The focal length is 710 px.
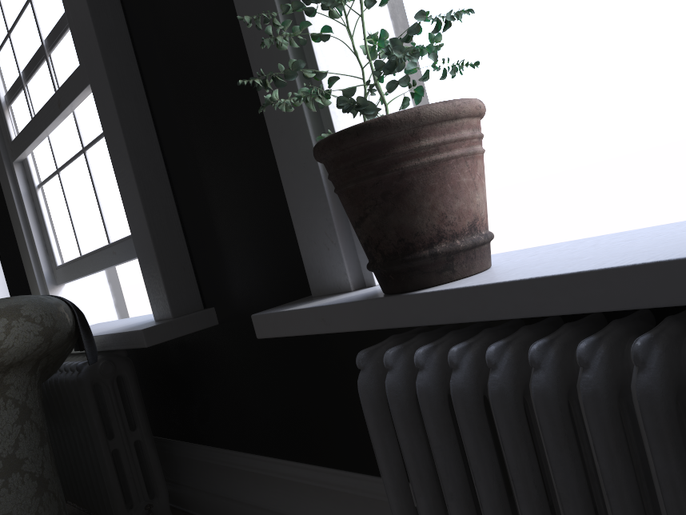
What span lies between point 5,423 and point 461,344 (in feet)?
5.17

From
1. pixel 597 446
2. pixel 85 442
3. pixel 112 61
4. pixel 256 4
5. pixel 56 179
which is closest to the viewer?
pixel 597 446

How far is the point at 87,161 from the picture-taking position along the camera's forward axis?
326cm

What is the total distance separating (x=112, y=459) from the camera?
2.97m

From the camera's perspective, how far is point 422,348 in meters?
1.32

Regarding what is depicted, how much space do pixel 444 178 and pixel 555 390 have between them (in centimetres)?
47

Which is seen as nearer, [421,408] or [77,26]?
[421,408]

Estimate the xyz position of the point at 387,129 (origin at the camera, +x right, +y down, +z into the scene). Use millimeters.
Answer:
(83, -240, 1324)

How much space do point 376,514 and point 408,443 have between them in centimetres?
88

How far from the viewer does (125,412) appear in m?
3.19

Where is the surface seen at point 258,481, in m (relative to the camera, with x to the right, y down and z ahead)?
(-0.32, 0.85, 2.69)

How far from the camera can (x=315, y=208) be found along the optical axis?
6.01 feet

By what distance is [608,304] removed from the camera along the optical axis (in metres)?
1.06

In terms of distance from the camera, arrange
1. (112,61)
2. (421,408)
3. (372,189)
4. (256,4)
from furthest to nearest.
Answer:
(112,61) → (256,4) → (372,189) → (421,408)

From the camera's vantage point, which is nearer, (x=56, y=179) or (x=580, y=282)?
(x=580, y=282)

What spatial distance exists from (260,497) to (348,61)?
5.53 feet

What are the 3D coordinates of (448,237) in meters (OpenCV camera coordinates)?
(0.21, -0.04, 1.38)

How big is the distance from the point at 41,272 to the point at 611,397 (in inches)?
142

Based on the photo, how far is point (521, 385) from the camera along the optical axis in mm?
1171

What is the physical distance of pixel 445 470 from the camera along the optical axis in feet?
4.25

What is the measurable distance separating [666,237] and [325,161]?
66 cm

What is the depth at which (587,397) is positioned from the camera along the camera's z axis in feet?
3.34

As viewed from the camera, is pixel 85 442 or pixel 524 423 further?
pixel 85 442
